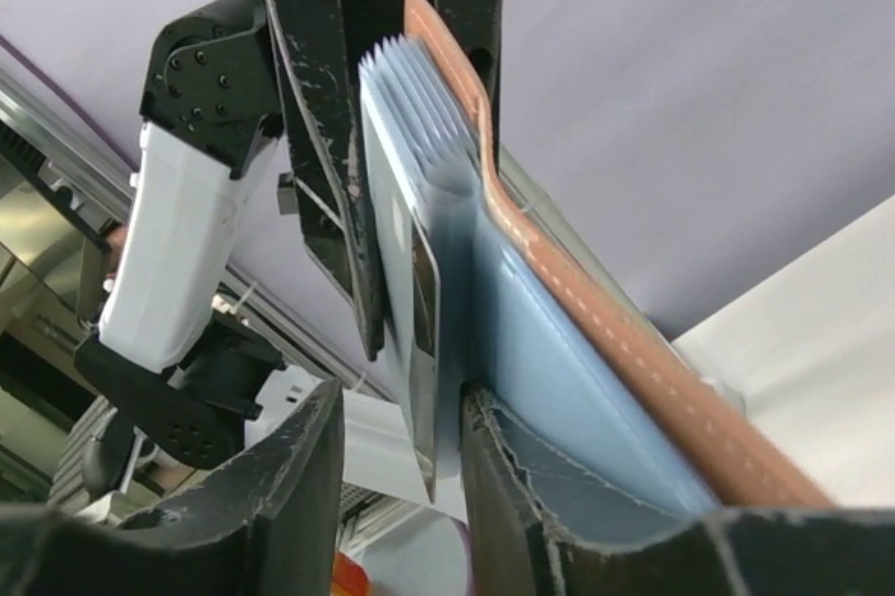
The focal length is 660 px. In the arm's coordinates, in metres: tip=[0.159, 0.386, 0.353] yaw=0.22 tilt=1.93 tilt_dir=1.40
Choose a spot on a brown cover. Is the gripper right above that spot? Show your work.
Brown cover: at (745, 467)
Where the gripper would land: (423, 410)
Offset right in the image: about 0.047 m
Offset up in the image: about -0.066 m
Image right, in the arm's axes = (cos(yaw), sin(yaw)) = (cos(0.22), sin(0.22)) = (0.976, 0.218)
Image up, in the arm's axes = (-sin(yaw), cos(yaw)) = (-0.218, 0.976)
Move = offset right * image right + offset up * image up = 0.047 * (0.976, 0.218) + (-0.066) * (-0.218, 0.976) = (0.060, -0.054) m
Goal = tip + move = (0.159, 0.386) + (0.060, -0.054) = (0.219, 0.332) m
Length of the move = sqrt(0.060^2 + (-0.054)^2) = 0.081 m
Lined up (within 0.02 m)? 0.081 >= 0.02, so no
